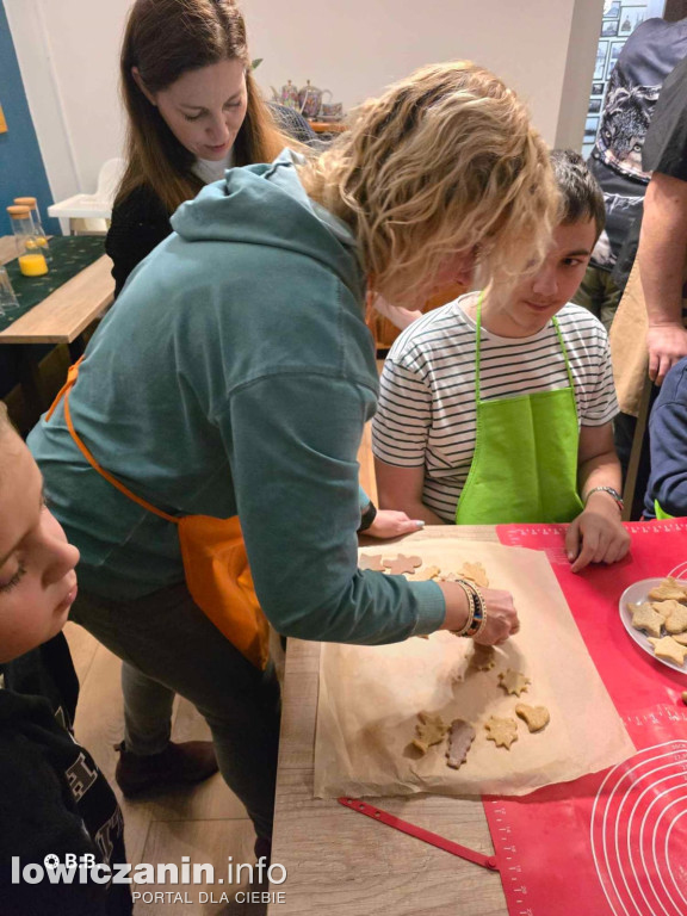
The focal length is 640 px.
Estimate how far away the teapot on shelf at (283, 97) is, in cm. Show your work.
Opposite edges: (289, 80), (289, 108)
Actual size ≈ 15.9 cm
Size in the image = 108 − 80 = 28 px
Distance from the camera = focal length × actual size ÷ size in the image = 640 × 15.9 ÷ 28 = 363.4 cm
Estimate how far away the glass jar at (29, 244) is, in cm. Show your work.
Opposite edges: (21, 204), (37, 277)
Actual size ≈ 34.2 cm
Size in the image = √((37 − 21)² + (277 − 204)²) = 75 px
Distance from the camera = focal length × actual size ÷ size in the image = 640 × 34.2 ÷ 75 = 291.8 cm
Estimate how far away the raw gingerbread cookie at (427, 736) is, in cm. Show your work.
Opposite edges: (433, 713), (422, 756)
Actual size ≈ 5.6 cm
Size in the image = √((433 − 422)² + (756 − 713)²) = 44 px
Distance from the camera = focal length × actual size ÷ size in the image = 640 × 5.6 ÷ 44 = 81.5 cm
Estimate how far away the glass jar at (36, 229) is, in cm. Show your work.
Opposite edges: (15, 198), (47, 256)
Actual size ≈ 32.1 cm
Size in the image = √((47 − 15)² + (256 − 198)²) = 66 px
Distance from the camera = focal length × actual size ÷ size in the image = 640 × 32.1 ÷ 66 = 311.3 cm
